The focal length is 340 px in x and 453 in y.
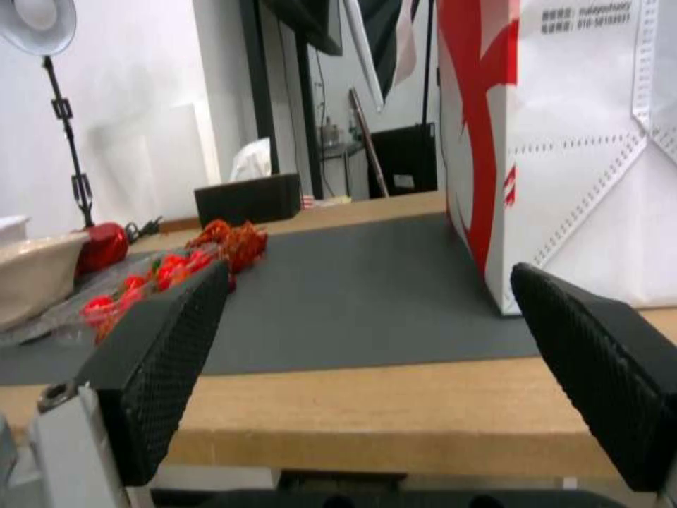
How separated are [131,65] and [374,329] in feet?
3.020

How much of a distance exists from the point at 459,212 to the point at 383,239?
0.165 metres

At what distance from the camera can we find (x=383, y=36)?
1.289 m

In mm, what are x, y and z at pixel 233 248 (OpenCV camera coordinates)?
(-153, -8, 493)

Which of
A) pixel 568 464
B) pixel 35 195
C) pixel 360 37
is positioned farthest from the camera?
pixel 360 37

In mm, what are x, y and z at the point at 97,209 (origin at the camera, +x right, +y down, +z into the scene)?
(-705, -103, 989)

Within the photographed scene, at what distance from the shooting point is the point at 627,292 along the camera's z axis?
251mm

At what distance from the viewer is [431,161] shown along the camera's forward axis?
8.865 feet

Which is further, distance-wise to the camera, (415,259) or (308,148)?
(308,148)

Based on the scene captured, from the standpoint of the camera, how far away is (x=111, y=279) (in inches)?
19.98

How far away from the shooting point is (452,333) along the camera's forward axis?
264 mm

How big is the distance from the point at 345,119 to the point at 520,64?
271.4 cm

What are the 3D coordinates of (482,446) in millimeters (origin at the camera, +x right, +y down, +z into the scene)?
(76, 76, 180)

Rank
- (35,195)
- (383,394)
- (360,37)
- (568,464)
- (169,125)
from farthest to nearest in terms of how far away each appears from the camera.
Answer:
1. (360,37)
2. (35,195)
3. (169,125)
4. (383,394)
5. (568,464)

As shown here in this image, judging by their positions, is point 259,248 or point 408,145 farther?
point 408,145

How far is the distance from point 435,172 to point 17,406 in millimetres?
2677

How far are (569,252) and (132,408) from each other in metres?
0.281

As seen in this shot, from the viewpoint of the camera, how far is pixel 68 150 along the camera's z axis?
3.165ft

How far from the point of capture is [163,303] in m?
0.089

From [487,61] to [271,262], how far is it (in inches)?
13.55

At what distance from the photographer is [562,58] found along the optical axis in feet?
0.749

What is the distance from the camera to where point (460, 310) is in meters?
0.291

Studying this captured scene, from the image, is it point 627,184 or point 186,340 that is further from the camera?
point 627,184
